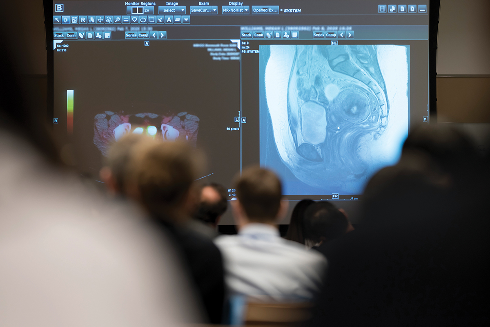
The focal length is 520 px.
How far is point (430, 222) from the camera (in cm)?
170.0
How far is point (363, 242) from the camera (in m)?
1.752
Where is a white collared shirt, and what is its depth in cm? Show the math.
Position in the image: (270, 265)
Edges: (216, 245), (321, 281)
Size in the image = sqrt((321 - 216)^2 + (281 - 245)^2) = 111 px
Real size: about 41.0 cm
Depth = focal length * real size / size in the image = 520 * 41.0 / 111 = 192.1 cm
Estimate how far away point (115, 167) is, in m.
1.835
